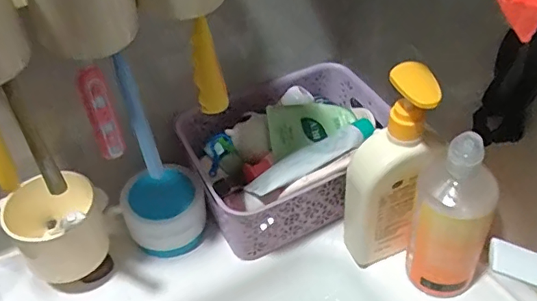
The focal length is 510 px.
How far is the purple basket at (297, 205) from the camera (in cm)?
60.1
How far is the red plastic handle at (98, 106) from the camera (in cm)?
38.1
